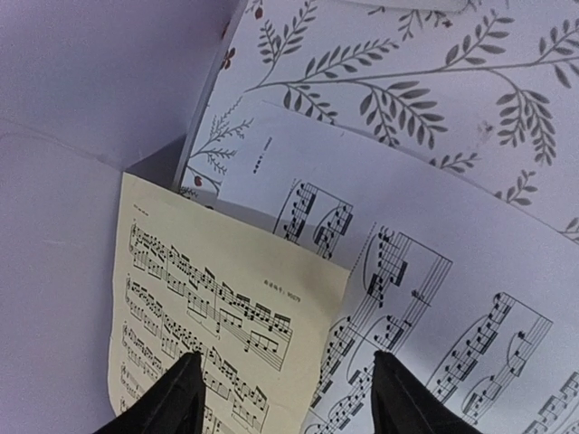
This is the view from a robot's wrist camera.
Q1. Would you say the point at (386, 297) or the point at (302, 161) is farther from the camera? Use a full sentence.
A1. Of the two, the point at (386, 297) and the point at (302, 161), the farther is the point at (302, 161).

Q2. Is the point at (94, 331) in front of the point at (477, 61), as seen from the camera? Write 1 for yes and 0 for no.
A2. 0

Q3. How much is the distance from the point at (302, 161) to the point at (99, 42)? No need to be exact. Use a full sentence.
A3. The point at (99, 42) lies at a distance from the point at (302, 161) of about 0.18 m.

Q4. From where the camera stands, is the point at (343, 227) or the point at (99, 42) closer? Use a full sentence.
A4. Between the point at (343, 227) and the point at (99, 42), the one closer to the camera is the point at (343, 227).

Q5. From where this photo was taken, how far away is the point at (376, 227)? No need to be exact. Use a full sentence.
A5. The depth of the point at (376, 227) is 0.12 m.

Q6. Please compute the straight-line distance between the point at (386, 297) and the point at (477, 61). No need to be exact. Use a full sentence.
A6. The point at (386, 297) and the point at (477, 61) sit about 0.10 m from each other.

